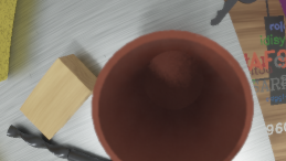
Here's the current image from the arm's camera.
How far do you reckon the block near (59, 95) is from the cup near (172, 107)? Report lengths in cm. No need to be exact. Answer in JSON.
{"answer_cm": 8}

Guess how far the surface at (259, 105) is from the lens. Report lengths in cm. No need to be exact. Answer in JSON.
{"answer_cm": 18}

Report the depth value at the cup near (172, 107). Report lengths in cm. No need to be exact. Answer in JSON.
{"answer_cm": 18}

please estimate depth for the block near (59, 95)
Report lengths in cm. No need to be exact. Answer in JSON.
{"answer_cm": 16}

